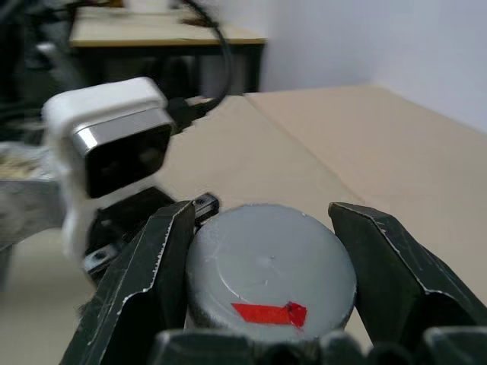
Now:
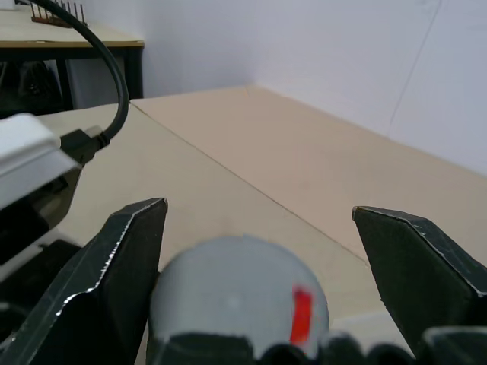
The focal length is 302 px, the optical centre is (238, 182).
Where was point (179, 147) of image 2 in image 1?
[281, 139]
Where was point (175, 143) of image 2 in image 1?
[277, 135]
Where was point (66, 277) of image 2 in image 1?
on the gripper
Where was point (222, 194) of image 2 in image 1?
[313, 189]
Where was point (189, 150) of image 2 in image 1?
[290, 143]
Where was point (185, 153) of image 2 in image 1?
[285, 146]
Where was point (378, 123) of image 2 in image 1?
out of view
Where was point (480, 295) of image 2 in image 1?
on the gripper
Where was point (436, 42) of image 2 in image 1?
out of view
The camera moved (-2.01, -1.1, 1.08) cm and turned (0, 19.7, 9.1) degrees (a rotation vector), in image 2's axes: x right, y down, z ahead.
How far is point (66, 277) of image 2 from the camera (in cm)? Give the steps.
Match in image 1: it moves with the camera, so can't triangulate
Depth: about 6.0 cm
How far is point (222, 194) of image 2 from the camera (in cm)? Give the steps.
Match in image 1: (313, 189)
Lens distortion: small
Corrected for the turn = (313, 189) rotated by (0, -19.7, -9.1) degrees = (208, 185)
Shift in x = 208 - 222 = -14 px
Pixels from centre = 208 - 238 = -30 px
Depth = (focal length * move right - pixels from centre * move ahead) / shift = (302 * (-2.01) - (-30) * 1.08) / (-14) = (-607.02 - (-32.4)) / (-14) = -574.62 / (-14) = 41.0 cm
